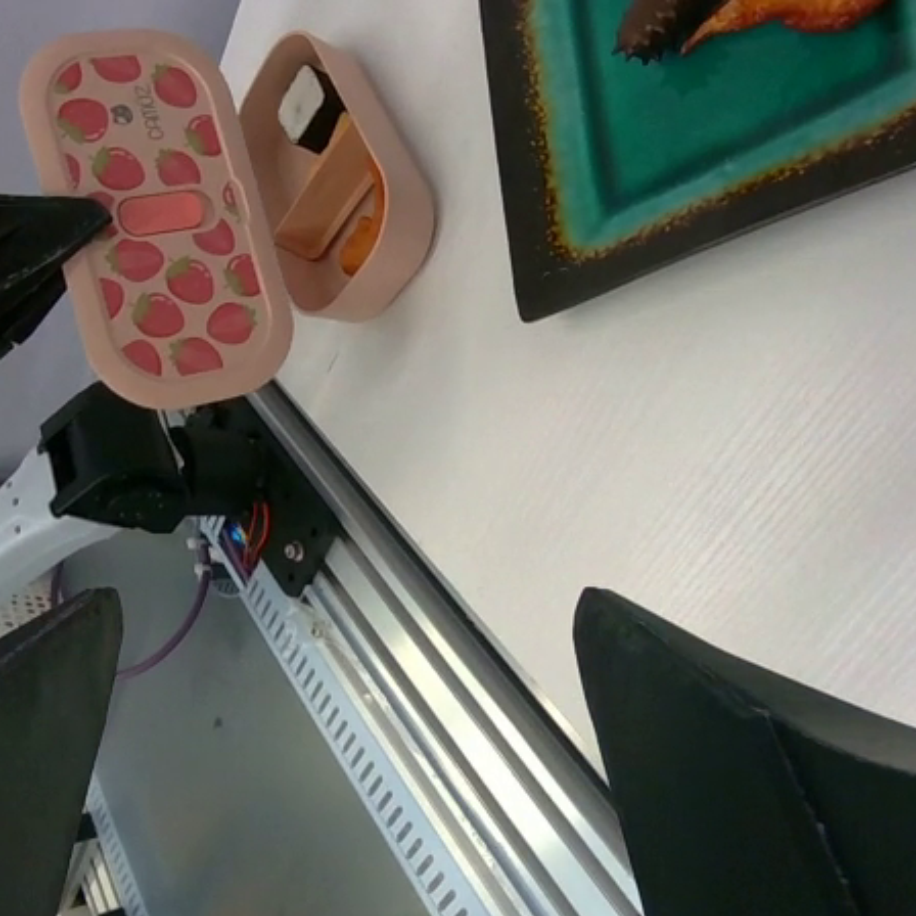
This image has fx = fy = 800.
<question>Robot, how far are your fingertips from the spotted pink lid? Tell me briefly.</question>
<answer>From the end effector fingertips to the spotted pink lid it is 12.9 inches.</answer>
